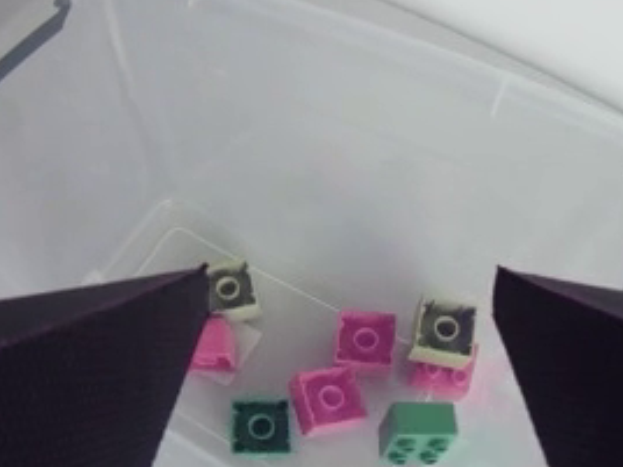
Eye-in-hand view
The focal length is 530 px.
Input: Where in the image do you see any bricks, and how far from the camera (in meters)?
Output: column 363, row 342, 0.29 m
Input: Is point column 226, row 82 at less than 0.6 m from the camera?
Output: yes
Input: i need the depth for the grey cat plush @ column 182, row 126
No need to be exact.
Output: I can't see the grey cat plush here.
